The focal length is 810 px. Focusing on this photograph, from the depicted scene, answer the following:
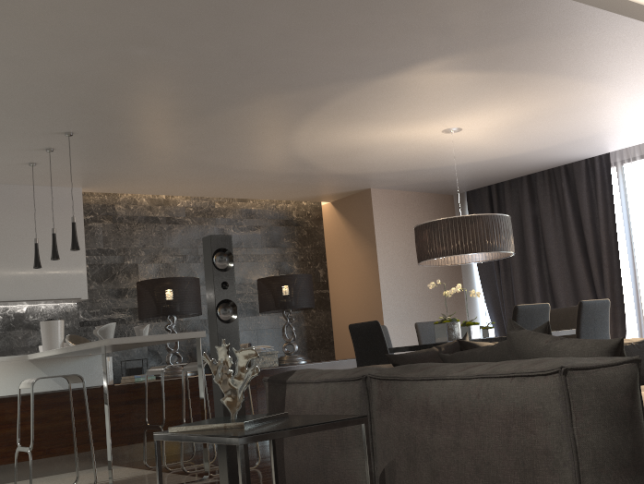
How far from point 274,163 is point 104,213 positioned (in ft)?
6.33

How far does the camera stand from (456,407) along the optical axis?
2286 mm

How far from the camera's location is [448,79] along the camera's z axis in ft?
17.7

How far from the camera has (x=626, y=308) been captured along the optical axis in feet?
27.4

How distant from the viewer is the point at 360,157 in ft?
24.3

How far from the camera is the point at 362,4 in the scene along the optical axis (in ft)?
13.6

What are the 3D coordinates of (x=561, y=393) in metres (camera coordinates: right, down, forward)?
(0.57, 0.36, 1.90)

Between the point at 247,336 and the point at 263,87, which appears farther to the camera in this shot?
the point at 247,336

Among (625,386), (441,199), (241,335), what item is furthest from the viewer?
(441,199)

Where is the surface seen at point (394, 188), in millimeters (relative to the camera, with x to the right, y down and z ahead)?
(810, -591, 9006)

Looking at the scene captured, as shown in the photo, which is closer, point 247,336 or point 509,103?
point 509,103

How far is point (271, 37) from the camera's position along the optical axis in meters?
4.50

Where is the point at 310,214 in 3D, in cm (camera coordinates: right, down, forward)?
(-13, -32, 953)

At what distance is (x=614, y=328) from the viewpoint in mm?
8268

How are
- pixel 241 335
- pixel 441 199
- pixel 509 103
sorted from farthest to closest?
pixel 441 199
pixel 241 335
pixel 509 103

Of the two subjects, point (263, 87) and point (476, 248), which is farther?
point (476, 248)

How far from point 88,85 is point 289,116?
1490 mm

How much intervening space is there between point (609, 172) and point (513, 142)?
1664mm

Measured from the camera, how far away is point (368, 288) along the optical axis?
8.88 m

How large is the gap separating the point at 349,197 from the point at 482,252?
3.20 meters

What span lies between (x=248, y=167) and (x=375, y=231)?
1.89m

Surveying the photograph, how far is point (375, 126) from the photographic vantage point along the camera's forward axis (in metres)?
6.41

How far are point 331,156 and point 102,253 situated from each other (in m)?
2.51
